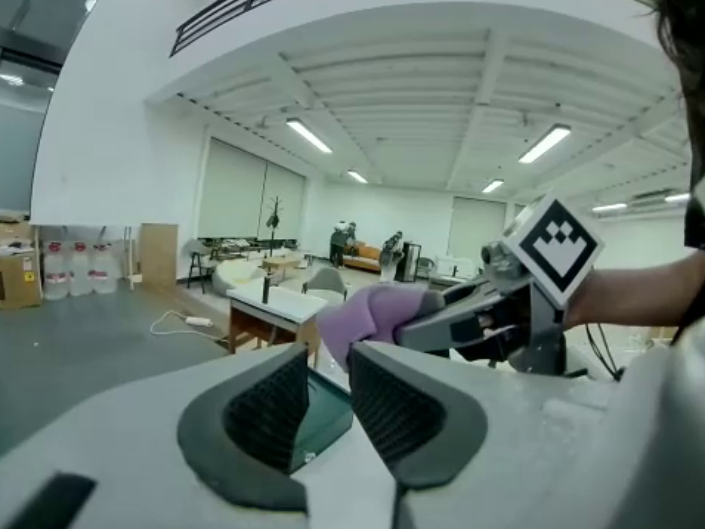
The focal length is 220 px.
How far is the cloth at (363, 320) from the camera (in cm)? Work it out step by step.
Physical size ≈ 10.5 cm
Opposite edges: (325, 345), (419, 286)
Size in the image = √((419 - 325)² + (345 - 286)²) = 111 px
Distance = focal length × physical size / size in the image = 220 × 10.5 / 111 = 20.8 cm
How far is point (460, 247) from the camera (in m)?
4.580
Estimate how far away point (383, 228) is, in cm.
502.2
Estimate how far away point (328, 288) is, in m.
2.515
